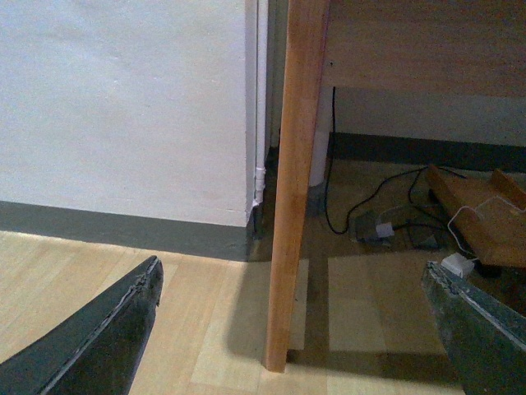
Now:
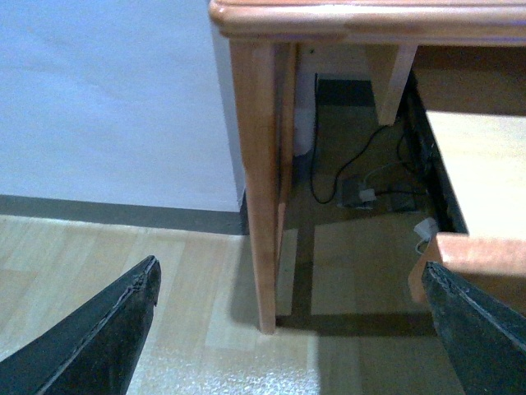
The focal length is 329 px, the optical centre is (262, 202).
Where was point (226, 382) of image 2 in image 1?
out of view
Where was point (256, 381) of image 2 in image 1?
out of view
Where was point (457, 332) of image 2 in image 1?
on the gripper
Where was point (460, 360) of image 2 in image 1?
on the gripper
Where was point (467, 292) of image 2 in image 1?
on the gripper
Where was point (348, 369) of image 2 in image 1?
out of view
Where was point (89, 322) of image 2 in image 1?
on the gripper
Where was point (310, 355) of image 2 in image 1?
out of view
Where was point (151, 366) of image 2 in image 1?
out of view
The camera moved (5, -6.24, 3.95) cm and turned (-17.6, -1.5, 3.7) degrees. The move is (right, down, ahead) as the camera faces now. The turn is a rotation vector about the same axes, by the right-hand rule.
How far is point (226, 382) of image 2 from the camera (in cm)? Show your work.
Same point in image 1: out of view, so can't triangulate
Depth ≈ 74.4 cm
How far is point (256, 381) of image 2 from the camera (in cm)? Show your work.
Same point in image 1: out of view, so can't triangulate
Depth ≈ 74.3 cm
